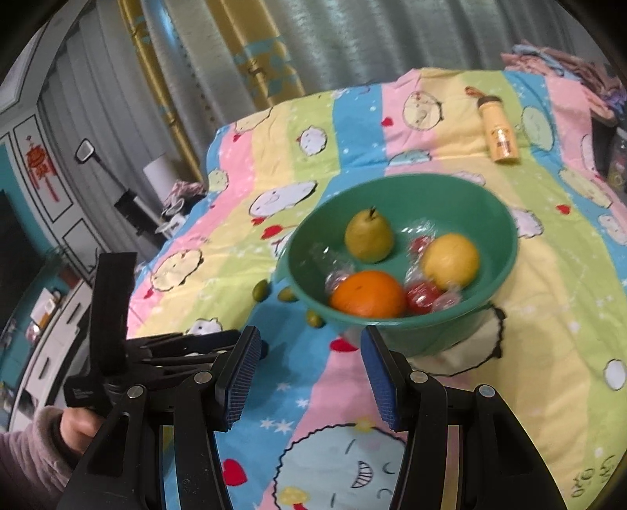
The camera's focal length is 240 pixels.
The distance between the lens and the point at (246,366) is 0.094 m.
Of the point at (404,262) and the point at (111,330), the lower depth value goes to the point at (111,330).
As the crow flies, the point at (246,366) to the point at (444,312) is 0.103 m.
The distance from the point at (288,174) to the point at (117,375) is 0.602 m.
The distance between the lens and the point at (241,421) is 0.177 m.
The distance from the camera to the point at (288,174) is 0.611 m.
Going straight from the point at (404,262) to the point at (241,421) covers 0.233 m.
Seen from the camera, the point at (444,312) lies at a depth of 0.115 m.
